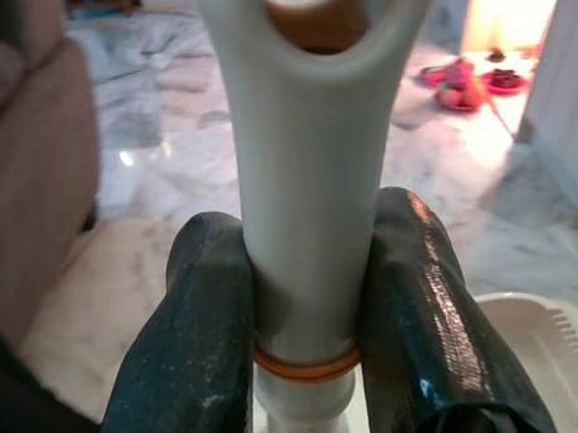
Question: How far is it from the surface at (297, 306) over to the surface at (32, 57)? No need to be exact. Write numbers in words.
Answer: Ninety-eight centimetres

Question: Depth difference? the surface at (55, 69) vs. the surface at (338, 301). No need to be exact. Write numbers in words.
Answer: Eighty-six centimetres

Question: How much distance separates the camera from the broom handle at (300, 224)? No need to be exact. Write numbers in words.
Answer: Seven centimetres

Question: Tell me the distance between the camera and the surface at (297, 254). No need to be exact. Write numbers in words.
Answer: Eight centimetres

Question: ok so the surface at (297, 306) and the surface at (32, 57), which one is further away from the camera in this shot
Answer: The surface at (32, 57)

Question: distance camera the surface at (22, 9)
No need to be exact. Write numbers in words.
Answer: Eighty-seven centimetres

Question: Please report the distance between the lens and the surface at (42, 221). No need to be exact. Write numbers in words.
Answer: Ninety-one centimetres

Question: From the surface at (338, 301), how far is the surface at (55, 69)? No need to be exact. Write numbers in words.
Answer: One hundred one centimetres

